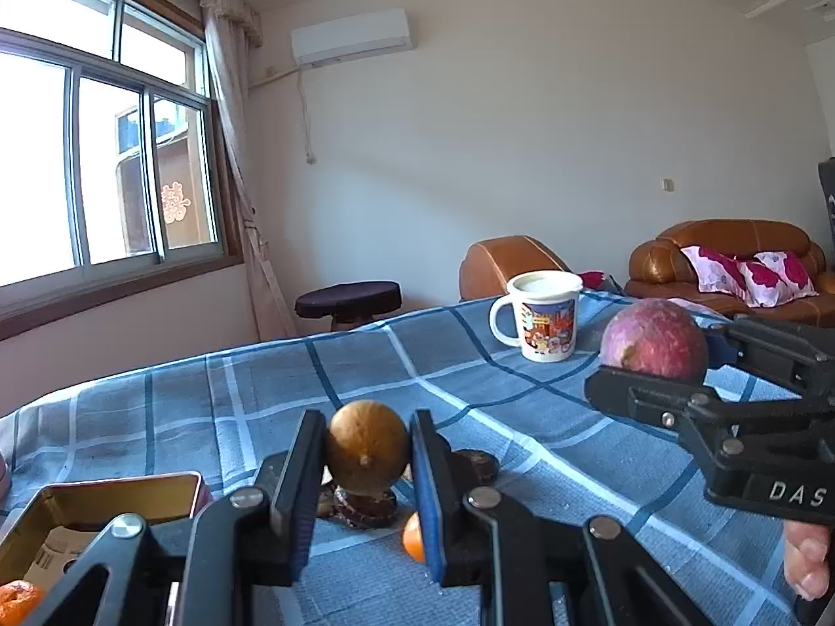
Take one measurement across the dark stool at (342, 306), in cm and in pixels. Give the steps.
True size ≈ 58.5 cm
Edges: (296, 312), (401, 300)
Size in pixels = √((401 − 296)² + (312 − 300)²) = 106 px
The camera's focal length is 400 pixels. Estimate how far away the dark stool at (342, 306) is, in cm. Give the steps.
Depth = focal length × true size ÷ size in pixels = 400 × 58.5 ÷ 106 = 220.8 cm
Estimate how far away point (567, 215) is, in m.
2.324
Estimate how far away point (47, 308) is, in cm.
100.1
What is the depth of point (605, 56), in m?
1.982
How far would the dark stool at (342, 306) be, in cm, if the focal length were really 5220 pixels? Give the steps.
Depth = focal length × true size ÷ size in pixels = 5220 × 58.5 ÷ 106 = 2880.8 cm
